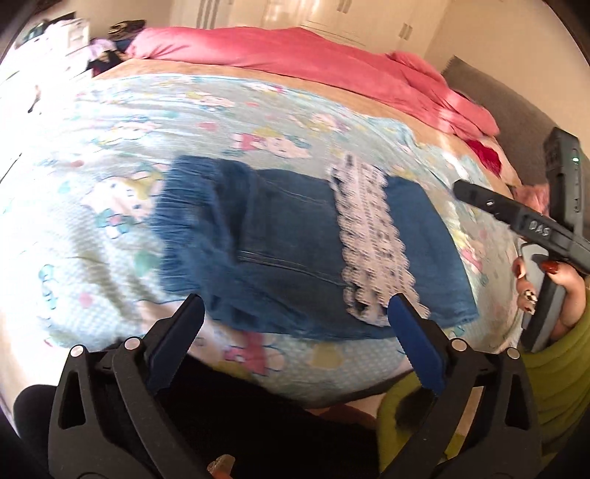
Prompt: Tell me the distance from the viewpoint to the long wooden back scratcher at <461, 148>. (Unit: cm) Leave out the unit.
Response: Can't see any long wooden back scratcher

Prompt: What is the depth value of the point at <281, 147>? (Unit: cm) Leave out the unit.
Response: 31.8

Prompt: depth of the bed at <110, 155>
(Unit: cm) Leave out the unit.
Response: 21.7

Prompt: At which pixel can you see the pants, and how far away, in cm?
Response: <295, 235>, 19.8 cm

